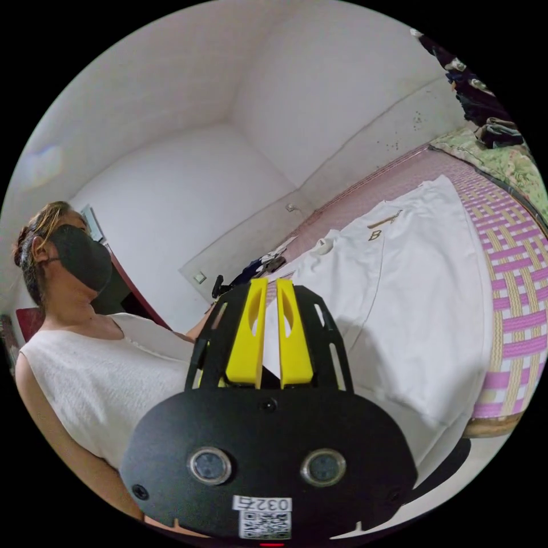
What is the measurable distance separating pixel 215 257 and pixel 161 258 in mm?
601

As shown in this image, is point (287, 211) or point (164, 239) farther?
point (287, 211)

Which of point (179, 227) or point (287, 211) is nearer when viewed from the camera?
point (179, 227)

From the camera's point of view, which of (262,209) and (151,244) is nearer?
(151,244)

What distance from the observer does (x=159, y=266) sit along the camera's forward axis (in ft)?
4.81

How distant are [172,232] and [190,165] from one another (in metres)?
0.98

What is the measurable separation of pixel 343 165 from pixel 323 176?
345 millimetres

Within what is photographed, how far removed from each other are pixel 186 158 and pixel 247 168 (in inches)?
34.15

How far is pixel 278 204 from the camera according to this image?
211.5cm

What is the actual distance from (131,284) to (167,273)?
43.1 cm

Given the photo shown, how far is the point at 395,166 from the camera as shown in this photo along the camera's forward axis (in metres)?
1.12

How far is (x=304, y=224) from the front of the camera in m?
2.19

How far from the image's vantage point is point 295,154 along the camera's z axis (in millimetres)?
1845

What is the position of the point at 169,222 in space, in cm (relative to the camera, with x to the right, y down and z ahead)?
(-115.6, -65.5, 153.0)

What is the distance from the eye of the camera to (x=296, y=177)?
7.020ft

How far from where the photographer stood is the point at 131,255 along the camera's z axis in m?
1.33

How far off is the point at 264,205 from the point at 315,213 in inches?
31.51

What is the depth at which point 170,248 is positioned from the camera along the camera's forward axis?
59.98 inches

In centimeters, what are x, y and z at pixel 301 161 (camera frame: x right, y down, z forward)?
(39.3, -165.6, 188.7)

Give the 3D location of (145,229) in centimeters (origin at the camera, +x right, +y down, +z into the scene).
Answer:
(-141.3, -57.2, 140.8)

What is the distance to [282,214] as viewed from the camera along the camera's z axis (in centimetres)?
212.6
